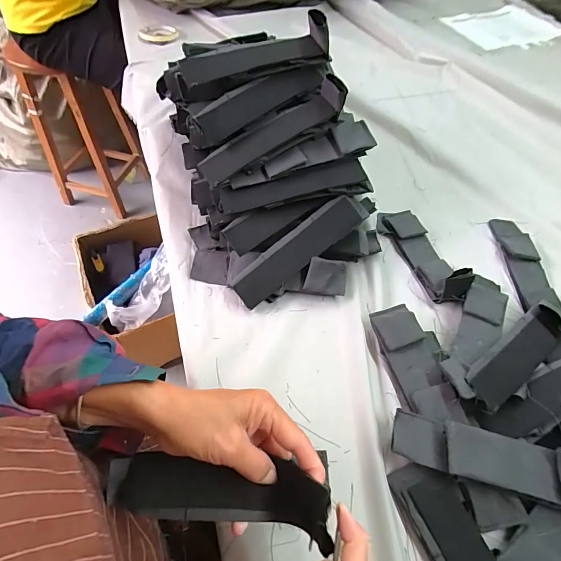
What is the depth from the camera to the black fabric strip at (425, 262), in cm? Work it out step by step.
Edges: (377, 214), (464, 298)
Physical span across the view ≈ 16.5 cm
Span in pixels = sqrt((464 - 377)^2 + (298 - 214)^2) = 121 px
Focal length ≈ 360 px
Distance from the camera = focal length * physical span / span in pixels = 360 * 16.5 / 121 = 49.1 cm
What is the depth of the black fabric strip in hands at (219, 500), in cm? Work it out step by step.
Edges: (110, 463), (329, 512)
Physical span across the view ≈ 17.6 cm
Span in pixels = sqrt((329 - 110)^2 + (512 - 463)^2) = 224 px
Distance from the camera = focal length * physical span / span in pixels = 360 * 17.6 / 224 = 28.3 cm
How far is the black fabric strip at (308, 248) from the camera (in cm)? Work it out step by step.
Edges: (240, 297), (361, 202)
Physical span across the view ≈ 19.7 cm
Span in pixels = sqrt((361 - 240)^2 + (297 - 202)^2) = 154 px
Distance from the camera = focal length * physical span / span in pixels = 360 * 19.7 / 154 = 46.1 cm
